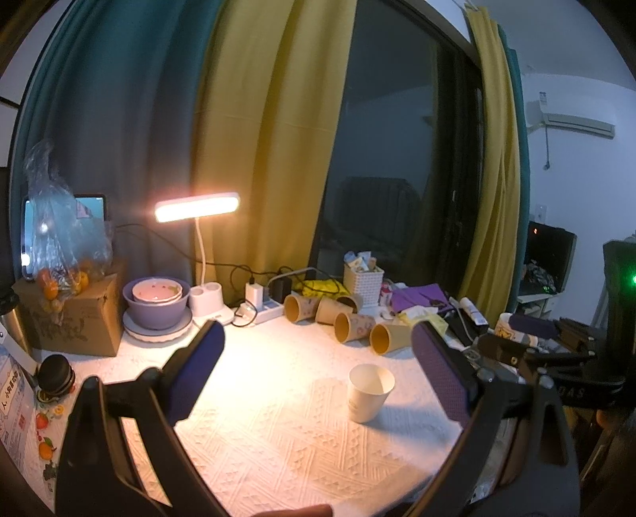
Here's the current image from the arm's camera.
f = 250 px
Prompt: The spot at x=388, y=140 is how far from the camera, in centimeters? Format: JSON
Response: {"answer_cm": 101.0}

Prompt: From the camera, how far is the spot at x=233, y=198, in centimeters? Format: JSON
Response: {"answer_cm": 40.8}

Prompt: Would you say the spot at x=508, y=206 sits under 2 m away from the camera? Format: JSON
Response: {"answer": true}

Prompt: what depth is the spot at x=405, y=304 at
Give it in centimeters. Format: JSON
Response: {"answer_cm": 70.0}

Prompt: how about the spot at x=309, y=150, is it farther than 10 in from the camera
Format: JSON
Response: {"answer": true}

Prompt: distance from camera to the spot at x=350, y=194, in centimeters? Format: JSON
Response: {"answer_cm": 98.1}

